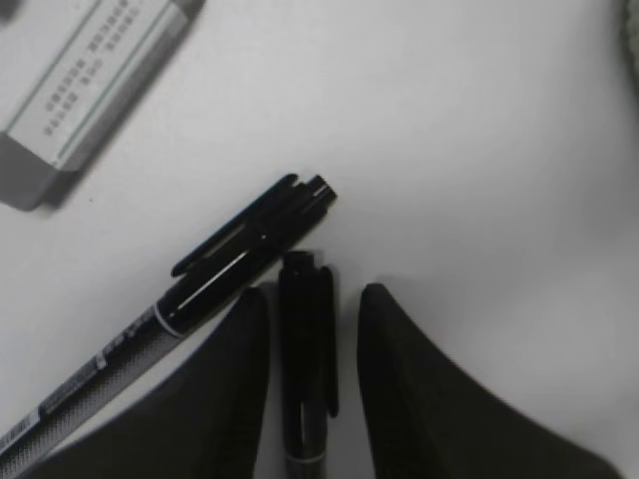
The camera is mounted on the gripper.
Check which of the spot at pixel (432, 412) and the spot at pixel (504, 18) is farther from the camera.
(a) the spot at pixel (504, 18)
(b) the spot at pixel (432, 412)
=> a
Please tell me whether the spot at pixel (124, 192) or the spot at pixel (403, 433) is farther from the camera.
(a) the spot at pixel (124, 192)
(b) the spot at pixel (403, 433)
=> a
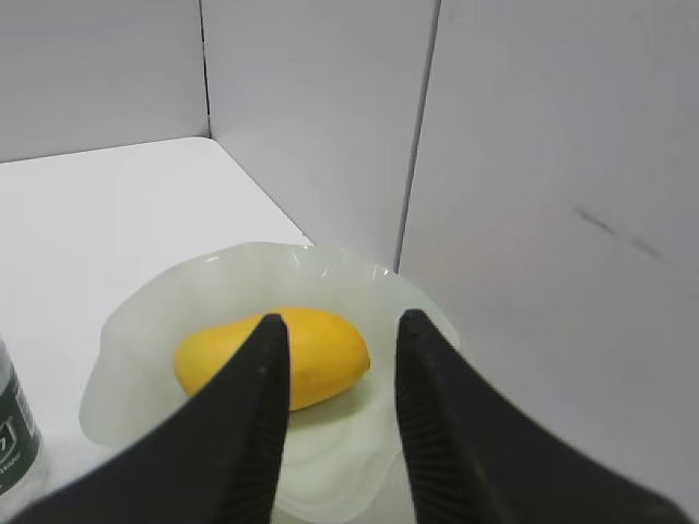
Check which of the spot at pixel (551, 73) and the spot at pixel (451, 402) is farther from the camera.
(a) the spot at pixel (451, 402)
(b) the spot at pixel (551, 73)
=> b
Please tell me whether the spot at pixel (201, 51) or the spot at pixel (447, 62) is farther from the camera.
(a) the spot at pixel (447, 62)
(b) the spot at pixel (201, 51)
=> b
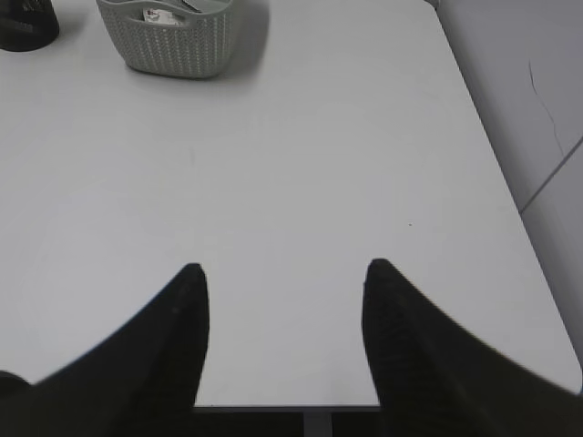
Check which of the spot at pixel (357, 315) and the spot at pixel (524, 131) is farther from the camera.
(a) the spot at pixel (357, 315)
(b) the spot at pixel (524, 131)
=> b
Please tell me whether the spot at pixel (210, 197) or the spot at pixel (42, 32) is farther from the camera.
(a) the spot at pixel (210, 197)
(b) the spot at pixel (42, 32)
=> b
